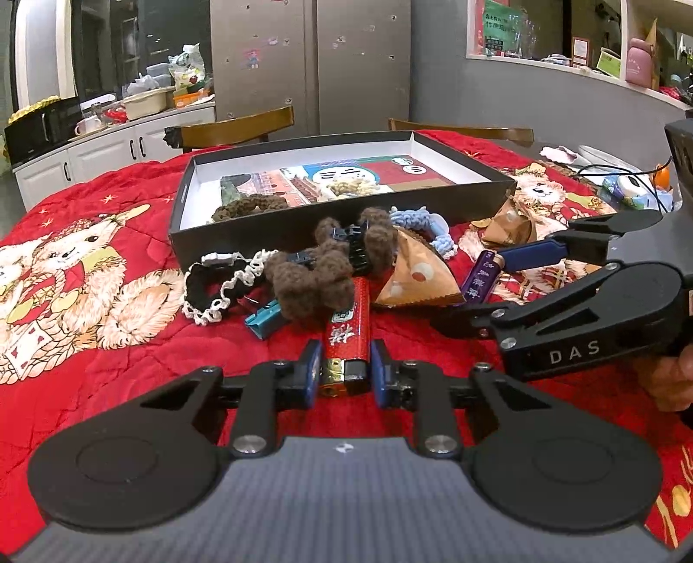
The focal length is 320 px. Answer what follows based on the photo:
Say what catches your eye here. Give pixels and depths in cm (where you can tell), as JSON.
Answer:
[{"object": "brown scrunchie", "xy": [249, 206], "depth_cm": 29.1}, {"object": "black-and-white scrunchie", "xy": [221, 284]}, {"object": "table", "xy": [108, 381], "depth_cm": 14.6}, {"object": "cream scrunchie", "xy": [349, 186], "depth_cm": 31.5}, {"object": "black box", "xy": [277, 228], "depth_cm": 23.1}, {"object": "red lighter", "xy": [347, 336], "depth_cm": 16.4}]

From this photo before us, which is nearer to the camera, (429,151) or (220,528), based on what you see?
(220,528)

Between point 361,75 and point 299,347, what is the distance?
1.46 m

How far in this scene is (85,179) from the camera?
1324 millimetres

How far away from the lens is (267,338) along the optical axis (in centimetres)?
18.3

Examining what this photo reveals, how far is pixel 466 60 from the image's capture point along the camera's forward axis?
42.74 inches

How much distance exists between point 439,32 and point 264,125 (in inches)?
37.19

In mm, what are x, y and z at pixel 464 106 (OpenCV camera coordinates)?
(504, -709, 1194)

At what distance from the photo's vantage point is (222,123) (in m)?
0.97

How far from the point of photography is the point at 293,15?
1035 millimetres

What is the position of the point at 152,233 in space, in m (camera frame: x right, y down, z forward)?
(-0.201, -0.040, 0.291)

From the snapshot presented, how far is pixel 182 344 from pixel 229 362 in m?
0.04

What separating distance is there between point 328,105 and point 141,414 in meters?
1.49

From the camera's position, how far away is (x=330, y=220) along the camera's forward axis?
0.766ft

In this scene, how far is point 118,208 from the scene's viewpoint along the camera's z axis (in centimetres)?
35.6

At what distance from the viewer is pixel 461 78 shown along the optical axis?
1.15 metres

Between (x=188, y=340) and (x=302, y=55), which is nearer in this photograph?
(x=188, y=340)

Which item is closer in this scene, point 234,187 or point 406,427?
point 406,427
